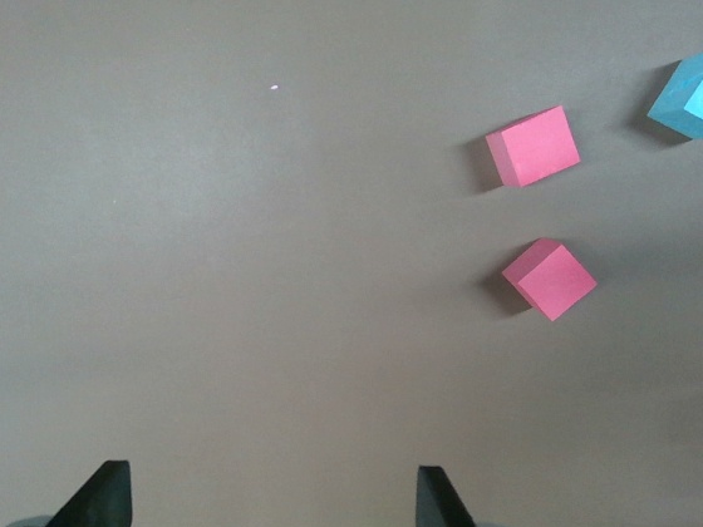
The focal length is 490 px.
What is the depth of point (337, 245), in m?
0.579
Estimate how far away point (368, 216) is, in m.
0.567
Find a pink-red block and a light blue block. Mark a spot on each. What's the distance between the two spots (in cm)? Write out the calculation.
Pink-red block: at (550, 279), depth ≈ 51.0 cm
Light blue block: at (676, 109), depth ≈ 47.1 cm
Gap in the image plane ≈ 19.3 cm
Depth gap = 51.0 − 47.1 = 3.9 cm
Straight-line distance = √(gap in the image plane² + depth gap²) = √(19.3² + 3.9²) = 19.7 cm
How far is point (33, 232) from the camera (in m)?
0.605
